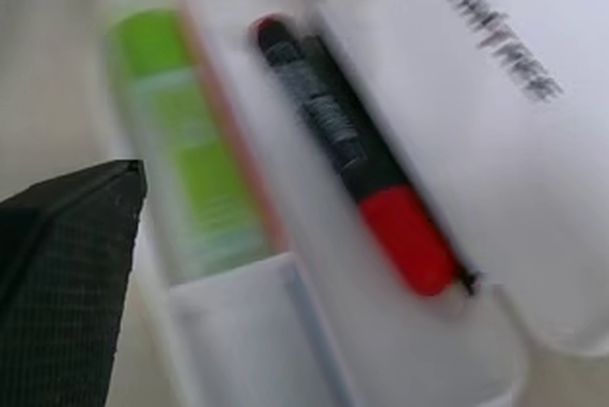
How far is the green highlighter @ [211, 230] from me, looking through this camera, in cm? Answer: 24 cm.
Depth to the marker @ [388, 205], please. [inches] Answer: 9 in.
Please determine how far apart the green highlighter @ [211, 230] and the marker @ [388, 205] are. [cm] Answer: 6 cm.
